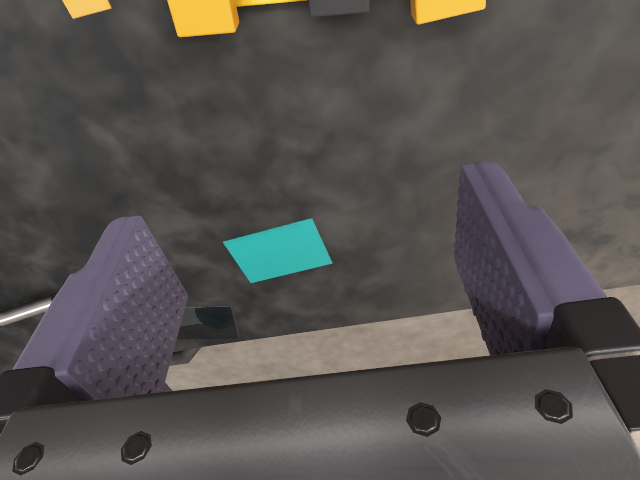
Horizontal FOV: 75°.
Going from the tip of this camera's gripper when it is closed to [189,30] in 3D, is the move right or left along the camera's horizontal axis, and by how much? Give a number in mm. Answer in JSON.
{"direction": "left", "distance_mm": 83}

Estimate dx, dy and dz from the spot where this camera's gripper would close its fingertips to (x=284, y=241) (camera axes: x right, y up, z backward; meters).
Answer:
(-0.033, -0.002, -0.307)

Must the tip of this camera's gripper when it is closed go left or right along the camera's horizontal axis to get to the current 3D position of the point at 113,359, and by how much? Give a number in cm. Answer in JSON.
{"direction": "left", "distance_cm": 4.6}

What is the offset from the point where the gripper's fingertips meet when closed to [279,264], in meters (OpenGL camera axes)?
(-0.041, -0.028, -0.331)

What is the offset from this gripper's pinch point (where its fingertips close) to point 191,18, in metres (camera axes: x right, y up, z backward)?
(-0.080, 0.144, -0.140)

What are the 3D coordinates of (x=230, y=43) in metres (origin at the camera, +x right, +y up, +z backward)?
(-0.065, 0.144, -0.304)

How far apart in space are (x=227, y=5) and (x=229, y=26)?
0.041ft

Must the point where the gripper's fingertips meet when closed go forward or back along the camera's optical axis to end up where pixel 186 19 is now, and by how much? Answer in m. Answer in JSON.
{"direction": "forward", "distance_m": 0.141}

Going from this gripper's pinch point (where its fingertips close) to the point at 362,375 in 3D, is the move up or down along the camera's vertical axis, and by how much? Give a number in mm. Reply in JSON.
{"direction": "down", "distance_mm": 22}

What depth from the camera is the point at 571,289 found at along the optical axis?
7.8 centimetres

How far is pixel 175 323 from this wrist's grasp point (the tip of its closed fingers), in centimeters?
5.1

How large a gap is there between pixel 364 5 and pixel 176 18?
12.3cm

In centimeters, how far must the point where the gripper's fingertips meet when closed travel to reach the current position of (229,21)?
20.9

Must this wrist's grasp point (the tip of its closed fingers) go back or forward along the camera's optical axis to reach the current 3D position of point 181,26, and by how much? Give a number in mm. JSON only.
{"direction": "forward", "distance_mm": 144}

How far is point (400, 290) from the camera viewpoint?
1.639ft

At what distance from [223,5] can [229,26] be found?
13 millimetres

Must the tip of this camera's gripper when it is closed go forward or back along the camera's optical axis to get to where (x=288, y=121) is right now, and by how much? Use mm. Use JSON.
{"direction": "forward", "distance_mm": 215}

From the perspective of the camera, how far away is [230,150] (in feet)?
1.196

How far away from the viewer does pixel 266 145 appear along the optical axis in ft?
1.187

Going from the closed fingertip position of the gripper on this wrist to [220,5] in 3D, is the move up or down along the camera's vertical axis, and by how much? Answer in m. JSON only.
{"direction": "up", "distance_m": 0.150}
